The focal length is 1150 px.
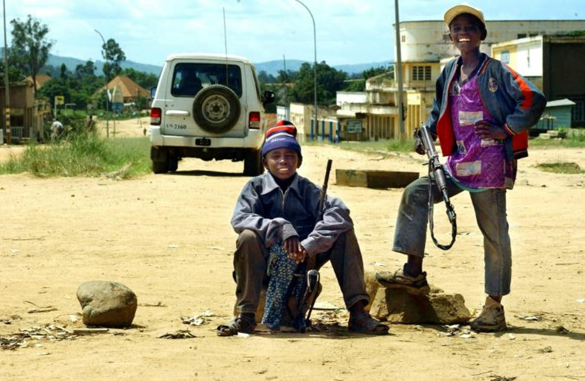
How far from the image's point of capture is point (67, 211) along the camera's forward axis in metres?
12.5

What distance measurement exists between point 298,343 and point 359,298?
0.67 m

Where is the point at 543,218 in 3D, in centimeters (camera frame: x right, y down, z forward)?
(262, 29, 1196)

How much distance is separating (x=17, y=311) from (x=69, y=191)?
8.00 m

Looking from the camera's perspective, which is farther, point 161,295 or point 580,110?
point 580,110

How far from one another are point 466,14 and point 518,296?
2.10 meters

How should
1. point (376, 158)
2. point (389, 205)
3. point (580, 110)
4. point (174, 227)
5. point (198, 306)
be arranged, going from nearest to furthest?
point (198, 306) < point (174, 227) < point (389, 205) < point (376, 158) < point (580, 110)

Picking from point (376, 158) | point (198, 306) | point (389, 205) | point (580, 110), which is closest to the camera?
point (198, 306)

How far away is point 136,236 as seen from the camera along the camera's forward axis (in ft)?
35.0

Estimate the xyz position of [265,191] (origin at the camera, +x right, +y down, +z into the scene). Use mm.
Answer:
(-156, 8, 6523)

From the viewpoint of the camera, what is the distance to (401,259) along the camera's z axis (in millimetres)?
9414

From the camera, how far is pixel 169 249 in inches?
390

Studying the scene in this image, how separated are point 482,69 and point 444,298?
134cm

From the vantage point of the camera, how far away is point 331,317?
698 cm

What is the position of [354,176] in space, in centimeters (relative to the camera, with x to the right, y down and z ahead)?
(87, -20, 1619)

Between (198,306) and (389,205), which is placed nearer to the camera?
(198,306)

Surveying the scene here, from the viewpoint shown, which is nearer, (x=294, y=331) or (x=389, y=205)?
(x=294, y=331)

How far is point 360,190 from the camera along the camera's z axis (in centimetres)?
1555

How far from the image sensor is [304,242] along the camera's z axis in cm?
627

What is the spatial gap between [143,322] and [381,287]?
144 cm

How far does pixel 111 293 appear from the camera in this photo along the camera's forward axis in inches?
258

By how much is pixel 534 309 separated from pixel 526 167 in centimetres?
1479

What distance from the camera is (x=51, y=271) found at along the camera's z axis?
855 cm
